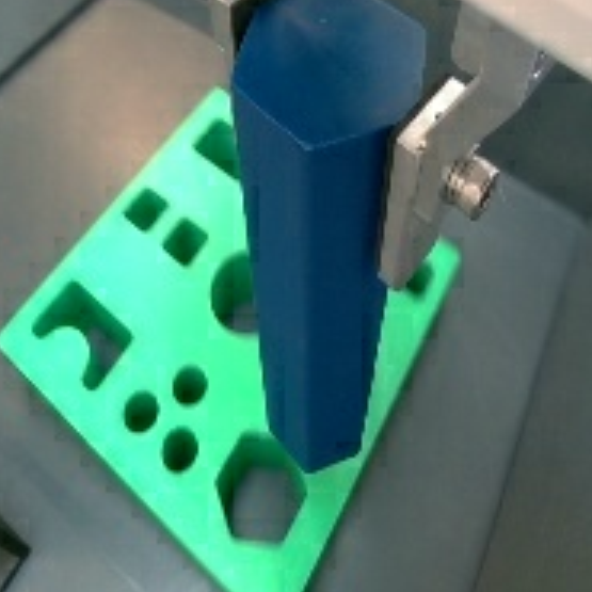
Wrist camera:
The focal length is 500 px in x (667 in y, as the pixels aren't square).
Measured from the camera, the closer of the green block at pixel [129, 331] and the bar at pixel [318, 235] is the bar.
In camera coordinates, pixel [545, 123] has a depth of 41.9 centimetres.
Measured in 3D, the distance from the green block at pixel [129, 331] to the bar at pixel [318, 235] is 23.2 centimetres.
Measured from the camera, the closer of pixel [46, 273] and pixel [417, 321] is pixel [417, 321].
Relative to the camera, pixel [30, 27] sits at a depth of 51.2 centimetres.
The depth of pixel [171, 481] is 28.8 centimetres.
